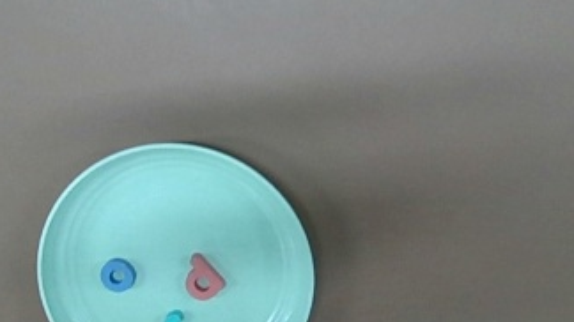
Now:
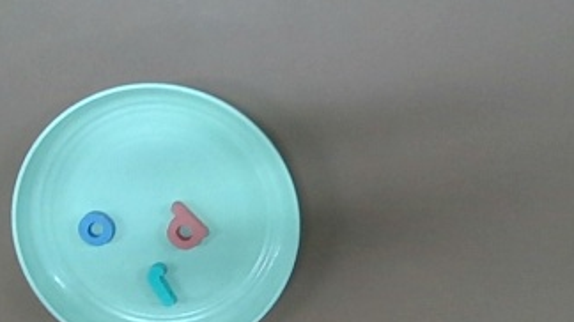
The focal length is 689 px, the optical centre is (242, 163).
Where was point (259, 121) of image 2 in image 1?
[278, 181]
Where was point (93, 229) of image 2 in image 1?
[114, 275]
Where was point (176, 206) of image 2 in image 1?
[195, 257]
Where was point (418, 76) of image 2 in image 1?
[438, 144]
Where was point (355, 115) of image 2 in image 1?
[373, 179]
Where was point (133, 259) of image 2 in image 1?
[152, 305]
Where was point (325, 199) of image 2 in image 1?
[340, 257]
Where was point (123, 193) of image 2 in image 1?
[144, 243]
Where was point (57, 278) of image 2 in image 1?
[78, 321]
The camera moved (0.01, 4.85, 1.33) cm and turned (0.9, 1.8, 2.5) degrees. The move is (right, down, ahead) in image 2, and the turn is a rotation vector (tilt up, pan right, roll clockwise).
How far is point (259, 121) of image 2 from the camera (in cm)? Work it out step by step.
Match in image 1: (278, 181)
Lens distortion: small
Corrected for the turn = (278, 181) rotated by (-0.9, -1.8, -2.5) degrees = (257, 191)
Shift in y = 191 - 121 = 70 px
Pixels from centre = 191 - 163 = 28 px
Depth = (focal length × move down - pixels from centre × move ahead) / shift = (689 × 4.85 - 28 × 1.33) / 70 = (3341.65 - 37.24) / 70 = 3304.41 / 70 = 47.2 cm
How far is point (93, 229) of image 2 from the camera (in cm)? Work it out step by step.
Match in image 1: (114, 275)
Lens distortion: small
Corrected for the turn = (114, 275) rotated by (-0.9, -1.8, -2.5) degrees = (96, 293)
Shift in y = 293 - 229 = 64 px
Pixels from centre = 293 - 163 = 130 px
Depth = (focal length × move down - pixels from centre × move ahead) / shift = (689 × 4.85 - 130 × 1.33) / 64 = (3341.65 - 172.9) / 64 = 3168.75 / 64 = 49.5 cm
